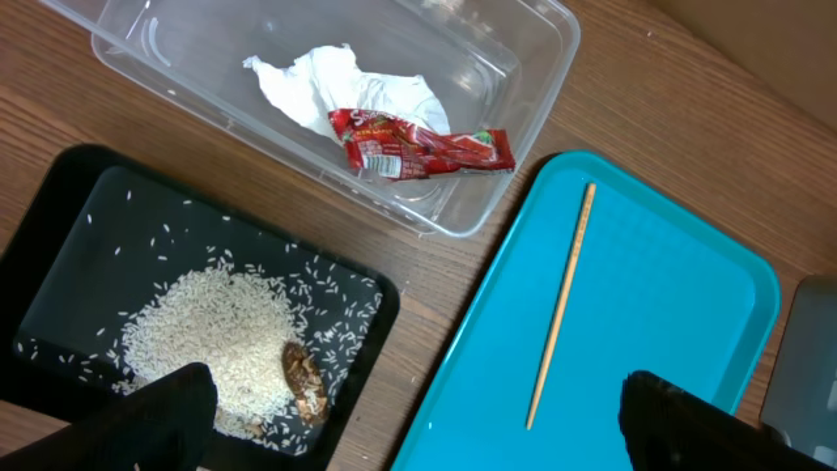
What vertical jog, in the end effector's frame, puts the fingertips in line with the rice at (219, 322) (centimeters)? down 14.4
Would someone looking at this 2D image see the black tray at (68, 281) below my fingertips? No.
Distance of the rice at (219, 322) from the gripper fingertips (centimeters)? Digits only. 30.3
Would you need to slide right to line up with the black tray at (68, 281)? No.
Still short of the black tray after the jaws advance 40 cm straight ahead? No.
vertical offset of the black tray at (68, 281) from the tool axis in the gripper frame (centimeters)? down 10.3
